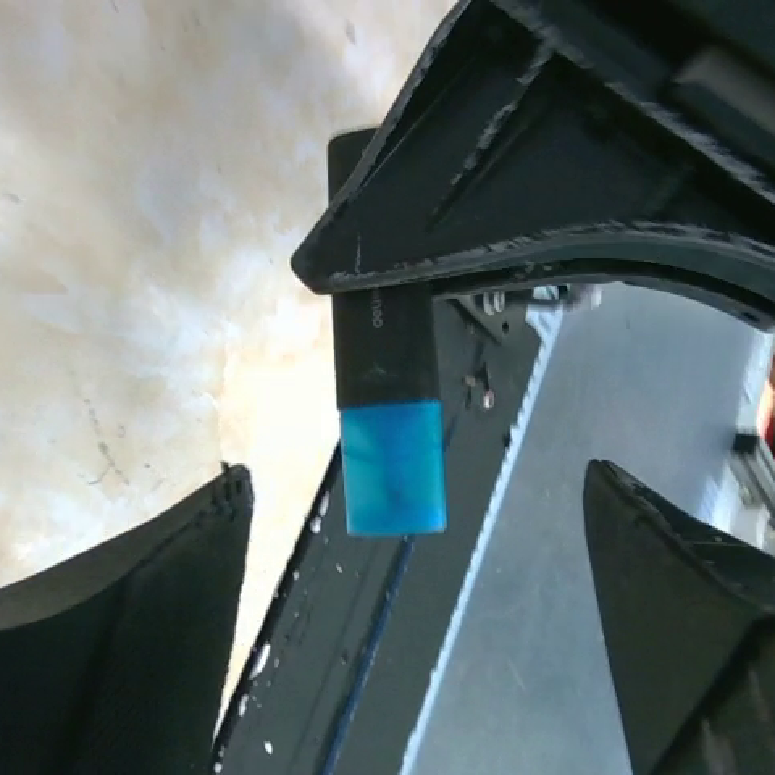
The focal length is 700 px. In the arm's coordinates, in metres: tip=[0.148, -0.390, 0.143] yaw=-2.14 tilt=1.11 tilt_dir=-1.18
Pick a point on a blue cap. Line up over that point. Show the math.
Blue cap: at (389, 431)
Where the gripper would land: (132, 431)
Error right in the picture ≈ 0.015 m
Error up in the picture ≈ 0.007 m
Picture right, in the arm's axes = (cos(yaw), sin(yaw)) = (cos(-2.14), sin(-2.14)) = (-0.539, -0.842)
Picture up, in the arm's axes = (-sin(yaw), cos(yaw)) = (0.842, -0.539)
Move = error right × picture right + error up × picture up = 0.015 × (-0.539, -0.842) + 0.007 × (0.842, -0.539) = (-0.002, -0.016) m
New position = tip + move = (0.148, -0.390) + (-0.002, -0.016) = (0.146, -0.406) m
Distance to move = √((-0.002)² + (-0.016)²) = 0.016 m
Lined up before the move (within 0.02 m)? 0.016 < 0.02, so yes
